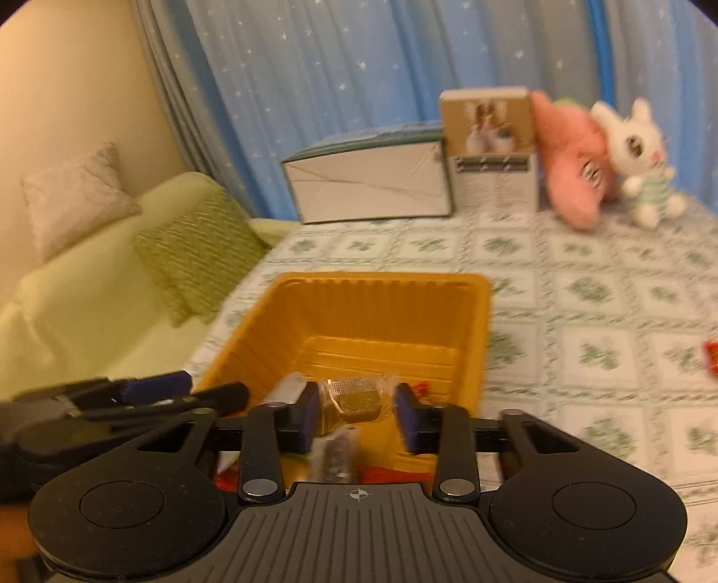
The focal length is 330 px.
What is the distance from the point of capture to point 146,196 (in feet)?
3.59

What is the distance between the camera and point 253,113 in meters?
1.02

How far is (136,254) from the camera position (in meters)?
1.01

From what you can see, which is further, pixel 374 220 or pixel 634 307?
pixel 374 220

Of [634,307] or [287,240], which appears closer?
[634,307]

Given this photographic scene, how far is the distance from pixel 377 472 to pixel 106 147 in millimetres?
1554

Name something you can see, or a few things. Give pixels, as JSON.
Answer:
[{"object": "clear-wrapped brown candy", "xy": [357, 399]}]

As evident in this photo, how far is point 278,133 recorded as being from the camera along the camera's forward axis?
1044 mm

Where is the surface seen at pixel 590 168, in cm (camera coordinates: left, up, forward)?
(-33.9, 20.7, 36.9)

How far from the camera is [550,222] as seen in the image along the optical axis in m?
0.41

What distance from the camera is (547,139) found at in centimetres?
38.9

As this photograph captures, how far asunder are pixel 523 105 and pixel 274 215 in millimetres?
1122

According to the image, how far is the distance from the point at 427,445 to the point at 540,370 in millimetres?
211

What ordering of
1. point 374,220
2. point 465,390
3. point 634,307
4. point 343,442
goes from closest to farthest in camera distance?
point 465,390 → point 343,442 → point 634,307 → point 374,220

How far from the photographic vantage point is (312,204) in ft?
1.85

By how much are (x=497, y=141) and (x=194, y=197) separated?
113.9 cm

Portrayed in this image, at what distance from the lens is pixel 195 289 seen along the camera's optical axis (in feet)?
3.45

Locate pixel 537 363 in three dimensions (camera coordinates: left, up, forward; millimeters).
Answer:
(-155, -46, 259)
